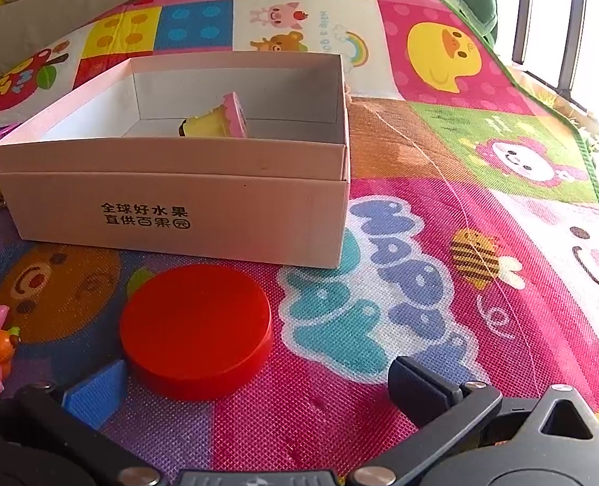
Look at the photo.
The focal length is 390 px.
Estimate depth: the spot at pixel (241,402). [mm]
=> Around 142 mm.
Point to a yellow-pink toy, then give the depth in mm. Don't guess: give 'unknown' if it isn't shown.
=> (217,121), 246 mm
Quick check: how far is the spot at pixel (386,297) from the open pink box located at (177,219)? [mm]
Don't guess: give 'unknown' if it isn't shown.
=> My estimate is 108 mm.
Give me the depth of the flat red round lid located at (197,326). [mm]
Don't guess: give 'unknown' if it isn't shown.
=> About 151 mm.
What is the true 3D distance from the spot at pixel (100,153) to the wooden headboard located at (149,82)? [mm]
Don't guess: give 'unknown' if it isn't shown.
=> unknown
Find the play mat. Give the pixel, then the depth in mm. Don't guess: give 'unknown' if it isn't shown.
=> (440,331), 172 mm
